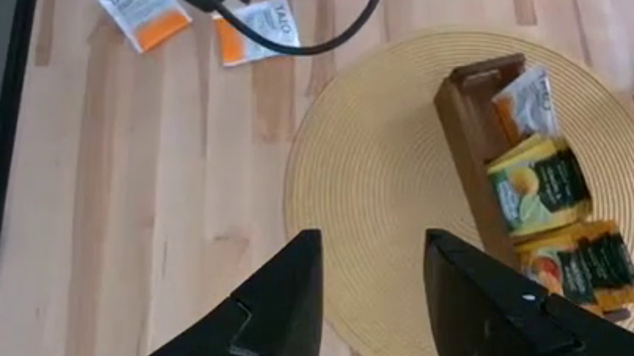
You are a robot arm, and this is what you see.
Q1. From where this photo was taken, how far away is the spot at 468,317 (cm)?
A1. 8.6 centimetres

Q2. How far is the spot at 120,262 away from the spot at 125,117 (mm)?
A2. 143 millimetres

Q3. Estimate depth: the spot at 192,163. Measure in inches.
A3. 19.6 inches

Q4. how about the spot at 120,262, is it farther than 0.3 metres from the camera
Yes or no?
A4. Yes

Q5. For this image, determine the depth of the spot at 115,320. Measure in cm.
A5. 45.7 centimetres

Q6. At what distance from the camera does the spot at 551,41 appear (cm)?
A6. 53.6 centimetres

